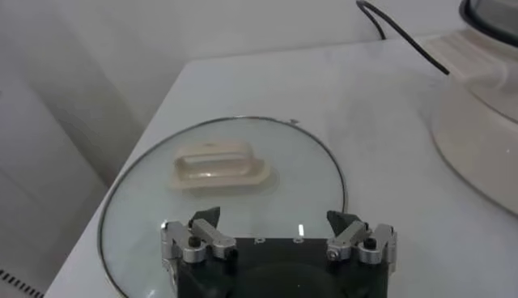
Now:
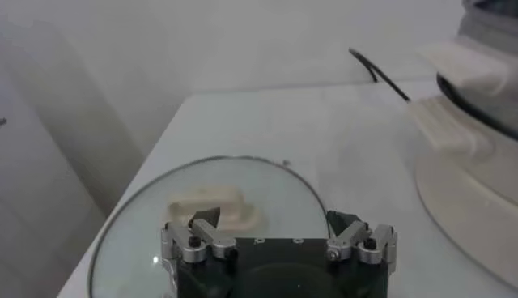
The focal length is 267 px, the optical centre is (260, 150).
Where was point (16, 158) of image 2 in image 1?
[14, 130]
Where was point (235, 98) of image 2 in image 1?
[236, 62]
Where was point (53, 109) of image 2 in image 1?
[47, 83]
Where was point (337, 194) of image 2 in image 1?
[349, 149]
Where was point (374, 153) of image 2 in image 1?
[385, 108]
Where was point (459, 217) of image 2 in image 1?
[481, 161]
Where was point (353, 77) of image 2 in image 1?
[359, 34]
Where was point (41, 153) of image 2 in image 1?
[40, 126]
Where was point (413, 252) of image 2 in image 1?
[431, 200]
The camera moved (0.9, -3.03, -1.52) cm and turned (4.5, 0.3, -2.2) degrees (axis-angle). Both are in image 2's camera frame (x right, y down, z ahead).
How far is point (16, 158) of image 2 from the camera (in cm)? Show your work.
In image 1: (14, 130)
Lens distortion: small
Without the rotation = (14, 130) rotated by (-4.5, -0.3, 2.2) degrees = (13, 142)
Shift in y = 142 − 158 = -16 px
Pixels from centre = 142 − 150 = -8 px
Depth = (focal length × move down − pixels from centre × move ahead) / shift = (267 × (-3.03) − (-8) × (-1.52)) / (-16) = (-809.01 − 12.16) / (-16) = -821.17 / (-16) = 51.3 cm
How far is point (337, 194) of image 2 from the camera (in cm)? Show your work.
In image 1: (349, 149)
Lens distortion: small
Without the rotation = (349, 149) rotated by (-4.5, -0.3, 2.2) degrees = (347, 173)
Shift in y = 173 − 194 = -21 px
Pixels from centre = 173 − 150 = 23 px
Depth = (focal length × move down − pixels from centre × move ahead) / shift = (267 × (-3.03) − 23 × (-1.52)) / (-21) = (-809.01 − (-34.96)) / (-21) = -774.05 / (-21) = 36.9 cm
